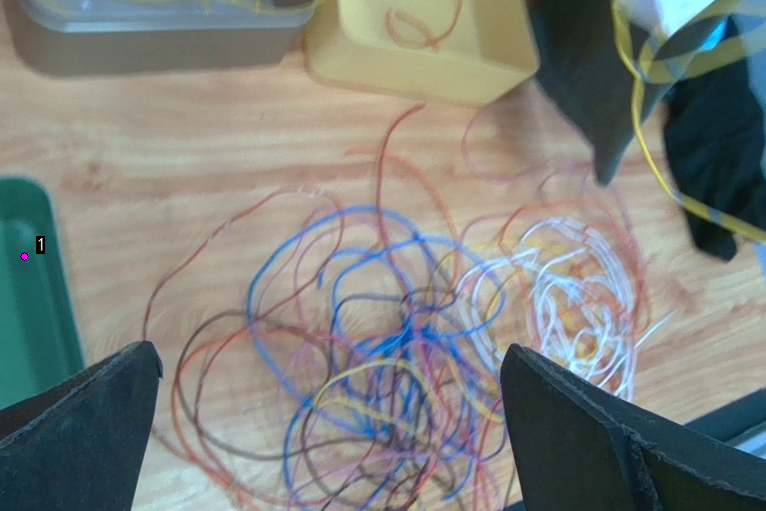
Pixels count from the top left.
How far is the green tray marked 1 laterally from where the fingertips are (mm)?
left by 172 mm
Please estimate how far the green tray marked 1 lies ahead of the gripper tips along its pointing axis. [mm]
147 mm
